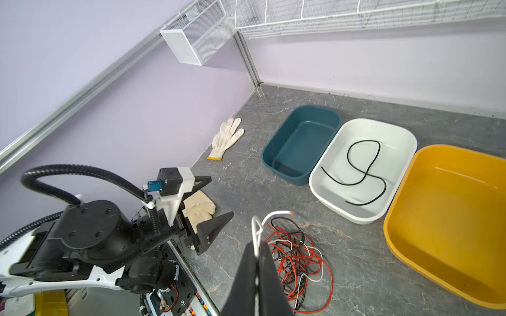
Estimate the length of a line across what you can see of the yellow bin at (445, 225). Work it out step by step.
Physical size: about 24.8 cm
Edges: (444, 145), (444, 287)
Apparent size = 287 - 145 = 142 px
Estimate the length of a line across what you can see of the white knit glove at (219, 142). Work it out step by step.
Physical size: about 21.0 cm
Edges: (207, 157), (240, 119)
Apparent size = sqrt((240 - 207)^2 + (157 - 119)^2) = 50 px
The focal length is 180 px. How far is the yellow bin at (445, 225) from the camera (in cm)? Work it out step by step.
Depth = focal length * physical size / apparent size = 180 * 24.8 / 142 = 31.4 cm
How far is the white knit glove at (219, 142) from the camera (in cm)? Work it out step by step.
Depth = focal length * physical size / apparent size = 180 * 21.0 / 50 = 75.6 cm
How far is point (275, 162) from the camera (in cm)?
58.1
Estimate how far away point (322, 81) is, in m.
0.69
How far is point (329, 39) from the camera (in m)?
0.56
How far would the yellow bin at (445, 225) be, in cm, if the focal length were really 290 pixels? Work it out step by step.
Depth = focal length * physical size / apparent size = 290 * 24.8 / 142 = 50.6 cm
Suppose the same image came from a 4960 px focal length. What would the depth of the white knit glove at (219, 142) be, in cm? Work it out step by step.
Depth = focal length * physical size / apparent size = 4960 * 21.0 / 50 = 2083.2 cm
